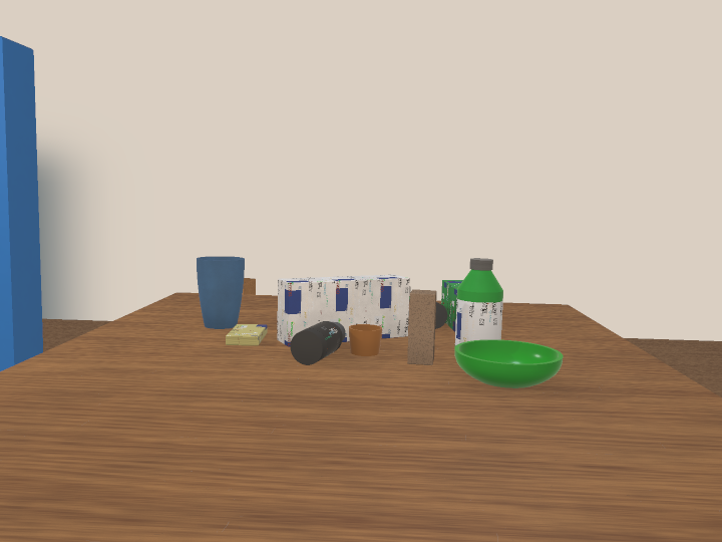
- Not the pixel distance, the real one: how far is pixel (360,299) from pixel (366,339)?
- 10.1 centimetres
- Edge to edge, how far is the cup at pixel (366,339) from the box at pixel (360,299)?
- 4.4 centimetres
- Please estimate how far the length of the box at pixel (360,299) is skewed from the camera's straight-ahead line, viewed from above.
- 63°
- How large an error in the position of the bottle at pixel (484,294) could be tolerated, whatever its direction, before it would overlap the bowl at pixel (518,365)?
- 1.8 centimetres
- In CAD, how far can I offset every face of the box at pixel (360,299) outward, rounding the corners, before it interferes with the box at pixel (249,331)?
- 2.1 centimetres
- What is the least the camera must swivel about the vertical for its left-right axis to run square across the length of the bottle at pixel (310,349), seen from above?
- 19°
